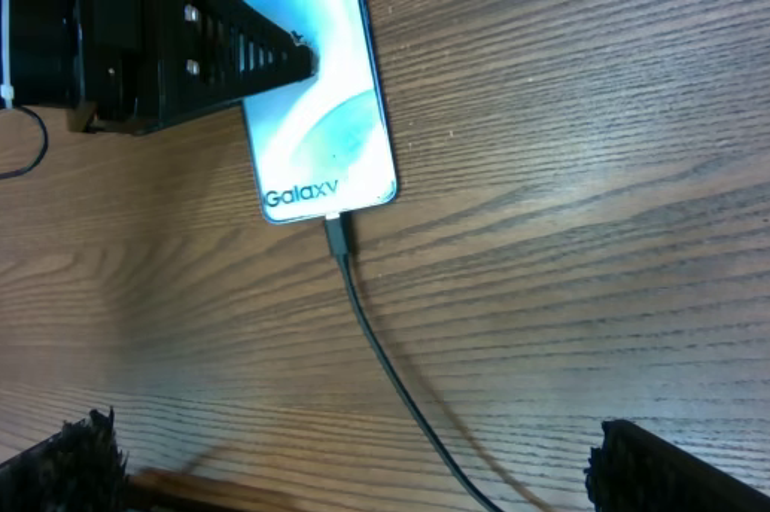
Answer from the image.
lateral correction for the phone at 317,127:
Left
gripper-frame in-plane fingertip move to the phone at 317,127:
0.028 meters to the left and 0.031 meters up
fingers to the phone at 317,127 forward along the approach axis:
0.193 meters
